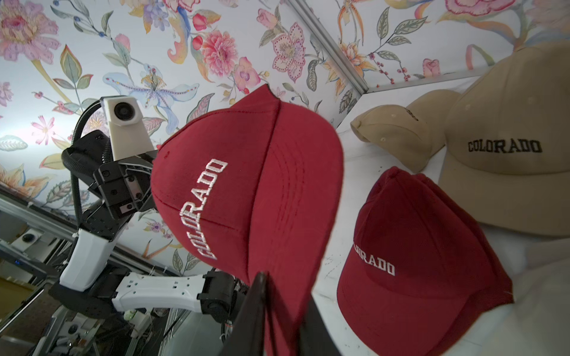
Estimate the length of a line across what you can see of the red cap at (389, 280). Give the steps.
Real size ≈ 20.7 cm
Edge pixels: (349, 324), (454, 212)
Size in the image = √((454 − 349)² + (324 − 212)²) = 154 px
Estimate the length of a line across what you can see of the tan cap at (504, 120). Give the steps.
Real size ≈ 20.5 cm
Edge pixels: (504, 59), (504, 227)
Size in the image = 227 − 59 = 168 px
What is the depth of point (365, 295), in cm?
29.5
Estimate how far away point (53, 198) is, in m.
0.63
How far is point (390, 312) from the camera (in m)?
0.27
